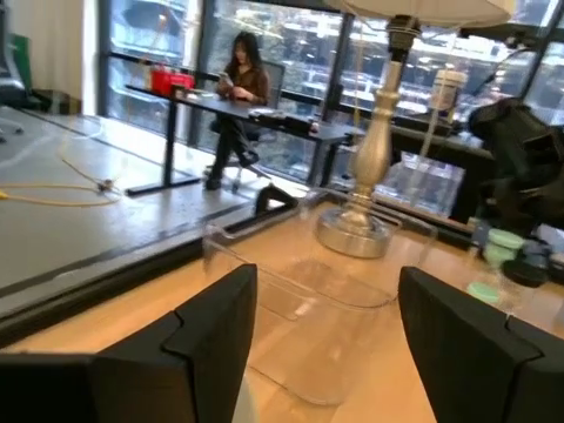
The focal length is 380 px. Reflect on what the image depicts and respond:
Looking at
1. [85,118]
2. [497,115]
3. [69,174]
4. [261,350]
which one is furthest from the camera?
[85,118]

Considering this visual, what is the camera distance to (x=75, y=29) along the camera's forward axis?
419.8 cm

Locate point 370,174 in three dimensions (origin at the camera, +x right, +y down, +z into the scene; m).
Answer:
(0.137, -0.057, 0.586)

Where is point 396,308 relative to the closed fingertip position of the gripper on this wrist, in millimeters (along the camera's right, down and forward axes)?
(131, 101, 362)

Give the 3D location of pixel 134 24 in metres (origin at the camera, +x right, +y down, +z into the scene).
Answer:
(-1.607, -2.044, 4.179)

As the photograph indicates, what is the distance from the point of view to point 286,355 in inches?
14.04

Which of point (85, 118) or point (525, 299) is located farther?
point (85, 118)

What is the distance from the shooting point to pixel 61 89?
14.298ft

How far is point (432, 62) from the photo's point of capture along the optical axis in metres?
2.787

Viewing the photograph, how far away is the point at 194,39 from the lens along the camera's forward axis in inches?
156.04

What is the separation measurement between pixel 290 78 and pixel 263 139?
80.2 cm

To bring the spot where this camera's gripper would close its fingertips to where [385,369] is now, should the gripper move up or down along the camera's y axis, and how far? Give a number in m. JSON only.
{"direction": "down", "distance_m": 0.133}

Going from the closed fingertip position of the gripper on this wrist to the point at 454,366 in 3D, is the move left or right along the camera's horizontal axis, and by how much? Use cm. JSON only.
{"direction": "right", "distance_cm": 2.2}

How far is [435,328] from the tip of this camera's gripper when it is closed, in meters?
0.034

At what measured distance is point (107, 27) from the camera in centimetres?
432.2

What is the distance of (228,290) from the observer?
0.086 meters

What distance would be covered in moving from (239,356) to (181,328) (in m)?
0.023

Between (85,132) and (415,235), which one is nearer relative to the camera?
(415,235)

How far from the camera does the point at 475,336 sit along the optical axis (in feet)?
0.221

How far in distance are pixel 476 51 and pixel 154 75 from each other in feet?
7.324

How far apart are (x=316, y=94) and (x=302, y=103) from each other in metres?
0.167

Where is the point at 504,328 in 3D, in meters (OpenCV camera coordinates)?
(0.040, 0.021, 0.067)

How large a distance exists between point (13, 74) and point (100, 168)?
124.2cm

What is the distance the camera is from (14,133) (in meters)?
3.645

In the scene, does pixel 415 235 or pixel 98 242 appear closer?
pixel 415 235

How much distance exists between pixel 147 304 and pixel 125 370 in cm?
37.6

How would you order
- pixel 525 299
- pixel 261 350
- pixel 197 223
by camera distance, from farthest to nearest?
pixel 197 223, pixel 525 299, pixel 261 350
